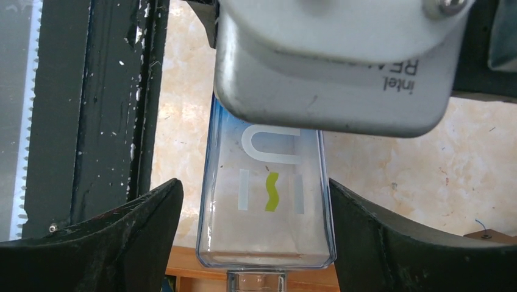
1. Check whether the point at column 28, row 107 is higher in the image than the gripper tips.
yes
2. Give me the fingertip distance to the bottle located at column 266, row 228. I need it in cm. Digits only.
4.1
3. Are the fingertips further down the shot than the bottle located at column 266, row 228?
no
